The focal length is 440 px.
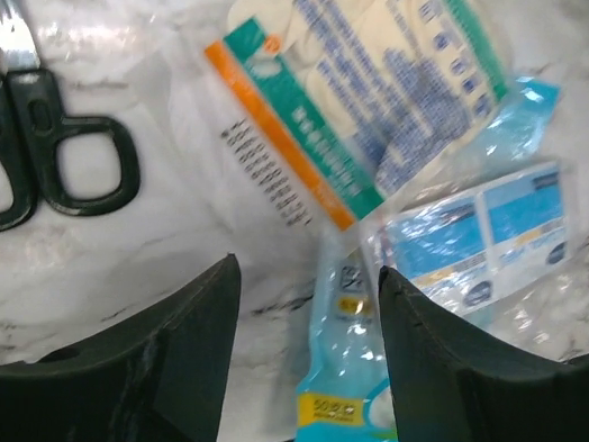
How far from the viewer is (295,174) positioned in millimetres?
162

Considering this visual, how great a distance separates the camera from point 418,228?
169mm

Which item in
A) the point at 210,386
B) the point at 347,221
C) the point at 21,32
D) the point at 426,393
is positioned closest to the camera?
the point at 426,393

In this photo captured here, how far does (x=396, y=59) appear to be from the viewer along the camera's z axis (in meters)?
0.154

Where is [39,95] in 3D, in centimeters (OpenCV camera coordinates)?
(-7.7, -3.8, 13.7)

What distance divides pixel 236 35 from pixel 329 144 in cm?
4.8

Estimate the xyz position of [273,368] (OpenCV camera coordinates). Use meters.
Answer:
(-0.009, 0.062, 0.187)

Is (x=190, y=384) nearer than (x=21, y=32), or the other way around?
(x=190, y=384)

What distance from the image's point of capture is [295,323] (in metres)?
0.184

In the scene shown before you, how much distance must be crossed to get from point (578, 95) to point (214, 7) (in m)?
0.167

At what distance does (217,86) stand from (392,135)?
0.065m

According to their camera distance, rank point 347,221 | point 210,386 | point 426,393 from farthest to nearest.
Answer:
point 347,221
point 210,386
point 426,393

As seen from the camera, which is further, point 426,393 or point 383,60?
point 383,60

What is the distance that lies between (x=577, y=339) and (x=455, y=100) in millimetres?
167

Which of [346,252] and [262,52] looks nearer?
[262,52]

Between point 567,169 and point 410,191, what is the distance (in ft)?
0.316

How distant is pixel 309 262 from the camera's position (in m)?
0.177

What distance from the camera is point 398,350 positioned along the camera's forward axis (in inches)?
4.09

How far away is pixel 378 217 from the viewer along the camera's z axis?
0.167 meters

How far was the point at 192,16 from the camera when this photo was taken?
14.4 centimetres

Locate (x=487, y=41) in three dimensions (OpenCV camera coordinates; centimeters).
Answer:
(7.3, -6.9, 16.2)

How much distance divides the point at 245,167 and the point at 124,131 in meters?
0.041

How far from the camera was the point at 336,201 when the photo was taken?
0.165 metres
